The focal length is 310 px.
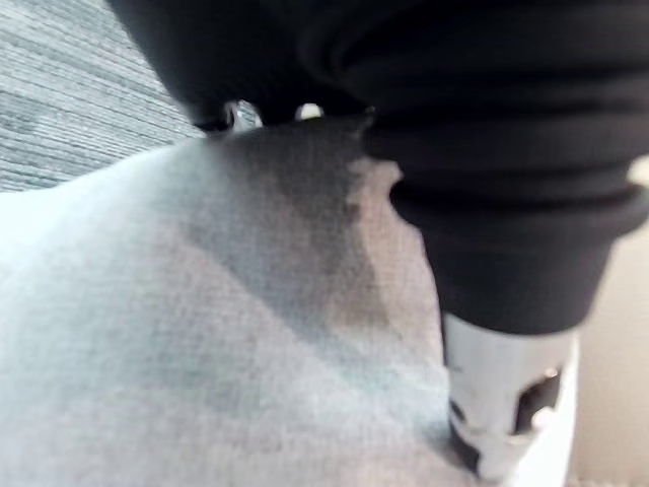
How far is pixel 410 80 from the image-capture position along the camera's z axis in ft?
0.169

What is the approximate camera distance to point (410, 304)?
0.336 feet

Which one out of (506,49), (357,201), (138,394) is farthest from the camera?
(357,201)

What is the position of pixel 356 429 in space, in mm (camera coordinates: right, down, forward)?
(8, 54, 94)

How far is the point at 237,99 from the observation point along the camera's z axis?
0.086m

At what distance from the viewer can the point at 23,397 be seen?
3.33 inches

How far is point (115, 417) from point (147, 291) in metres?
0.036

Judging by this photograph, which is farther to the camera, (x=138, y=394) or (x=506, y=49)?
(x=138, y=394)

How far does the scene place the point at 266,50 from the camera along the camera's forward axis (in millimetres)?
70

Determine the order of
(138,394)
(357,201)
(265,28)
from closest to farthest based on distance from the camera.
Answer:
(265,28) < (138,394) < (357,201)

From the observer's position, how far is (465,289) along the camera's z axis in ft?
0.201

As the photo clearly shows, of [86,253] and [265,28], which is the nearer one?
[265,28]

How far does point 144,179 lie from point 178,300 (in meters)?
0.050

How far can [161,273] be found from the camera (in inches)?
3.95

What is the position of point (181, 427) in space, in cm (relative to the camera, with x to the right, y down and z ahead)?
(-4.1, 4.8, 8.3)

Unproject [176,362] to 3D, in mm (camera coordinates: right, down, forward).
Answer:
(-45, 32, 90)

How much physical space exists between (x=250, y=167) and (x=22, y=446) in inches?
4.12

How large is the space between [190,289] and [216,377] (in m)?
0.030

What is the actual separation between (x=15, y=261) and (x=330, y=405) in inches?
4.64

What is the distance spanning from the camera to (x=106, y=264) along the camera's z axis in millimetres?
100

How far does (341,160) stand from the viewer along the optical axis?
111 millimetres

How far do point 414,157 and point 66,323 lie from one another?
110mm
